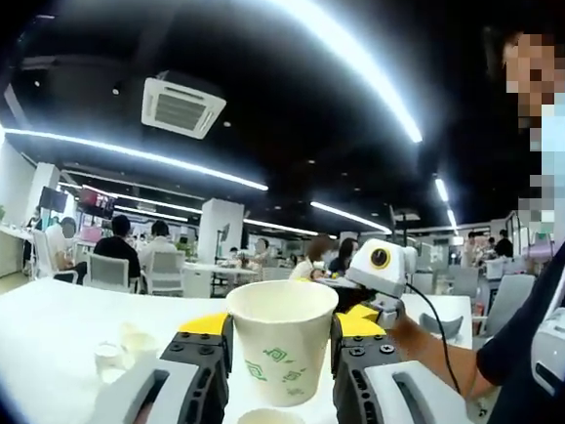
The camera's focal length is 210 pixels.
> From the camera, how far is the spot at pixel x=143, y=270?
Somewhere near 1958 millimetres.
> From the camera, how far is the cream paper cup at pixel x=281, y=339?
Somewhere near 93 millimetres.
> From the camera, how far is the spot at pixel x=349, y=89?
Somewhere near 1822 millimetres.
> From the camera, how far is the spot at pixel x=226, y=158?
Somewhere near 3447 millimetres.
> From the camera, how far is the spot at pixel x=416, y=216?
Somewhere near 5000 millimetres.
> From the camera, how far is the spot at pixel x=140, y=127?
Somewhere near 2410 millimetres.
